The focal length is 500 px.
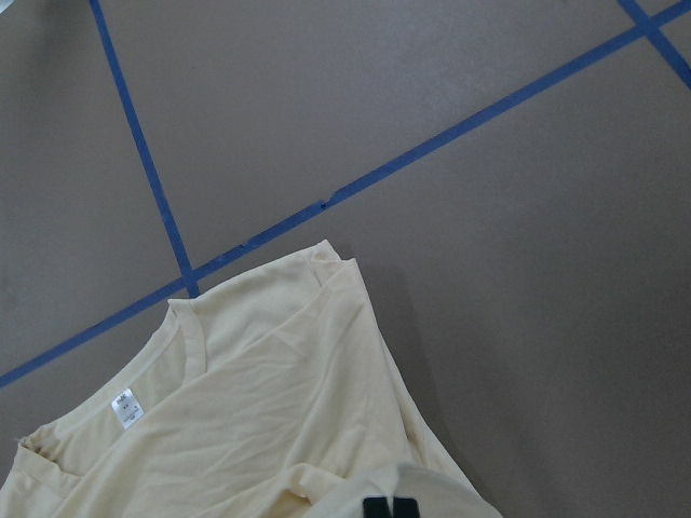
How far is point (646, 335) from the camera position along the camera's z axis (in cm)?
31.0

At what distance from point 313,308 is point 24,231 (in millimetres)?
308

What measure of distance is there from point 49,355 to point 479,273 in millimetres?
367

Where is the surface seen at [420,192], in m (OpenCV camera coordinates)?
(0.055, -0.049, 0.374)

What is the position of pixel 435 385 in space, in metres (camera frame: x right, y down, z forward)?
(0.060, 0.087, 0.339)

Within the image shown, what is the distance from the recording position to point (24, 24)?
1.793 feet

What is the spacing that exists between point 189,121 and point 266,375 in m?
0.240

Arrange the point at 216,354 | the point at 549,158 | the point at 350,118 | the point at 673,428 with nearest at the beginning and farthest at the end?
the point at 673,428, the point at 549,158, the point at 216,354, the point at 350,118

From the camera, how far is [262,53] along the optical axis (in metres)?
0.446

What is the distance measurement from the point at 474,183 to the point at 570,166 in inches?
2.58

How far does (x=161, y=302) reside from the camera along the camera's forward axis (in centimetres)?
41.3

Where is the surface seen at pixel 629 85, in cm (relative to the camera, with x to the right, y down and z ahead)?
(19.8, -12.0, 34.9)

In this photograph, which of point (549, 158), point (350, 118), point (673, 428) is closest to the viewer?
point (673, 428)

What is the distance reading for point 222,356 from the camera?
37.6cm

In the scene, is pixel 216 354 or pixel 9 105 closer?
pixel 216 354

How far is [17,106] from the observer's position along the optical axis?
519 mm

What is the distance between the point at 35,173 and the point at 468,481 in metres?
0.476

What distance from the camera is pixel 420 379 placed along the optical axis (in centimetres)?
34.3

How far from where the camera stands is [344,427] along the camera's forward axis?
0.346 metres

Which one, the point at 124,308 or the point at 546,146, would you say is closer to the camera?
the point at 546,146

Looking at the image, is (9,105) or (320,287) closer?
(320,287)

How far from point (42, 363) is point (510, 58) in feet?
1.508

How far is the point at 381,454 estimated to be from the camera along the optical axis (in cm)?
33.3
